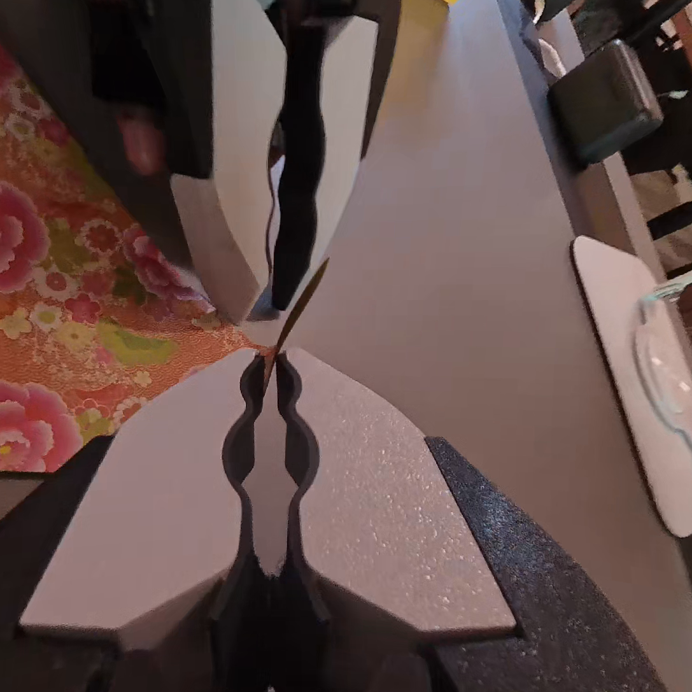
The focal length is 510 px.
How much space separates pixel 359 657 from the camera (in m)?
0.068

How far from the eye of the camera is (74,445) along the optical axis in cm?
12.6

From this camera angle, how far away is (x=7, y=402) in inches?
4.66

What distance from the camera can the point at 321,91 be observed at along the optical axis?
156 mm

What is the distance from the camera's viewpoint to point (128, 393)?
14.2cm

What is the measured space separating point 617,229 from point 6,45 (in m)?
0.504

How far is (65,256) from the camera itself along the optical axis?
0.143m

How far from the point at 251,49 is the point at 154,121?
0.110 feet

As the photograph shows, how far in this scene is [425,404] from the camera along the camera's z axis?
0.778ft

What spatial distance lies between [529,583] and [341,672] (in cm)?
10.9

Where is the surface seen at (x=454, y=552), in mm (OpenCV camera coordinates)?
(15, 30, 75)

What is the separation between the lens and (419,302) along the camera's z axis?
0.261 metres

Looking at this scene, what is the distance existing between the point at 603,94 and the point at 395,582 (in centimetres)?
51.5

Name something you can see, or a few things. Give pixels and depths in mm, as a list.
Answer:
- white board (647,372): 415 mm

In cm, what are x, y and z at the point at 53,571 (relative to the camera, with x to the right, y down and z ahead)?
(-4.0, 3.1, 6.3)
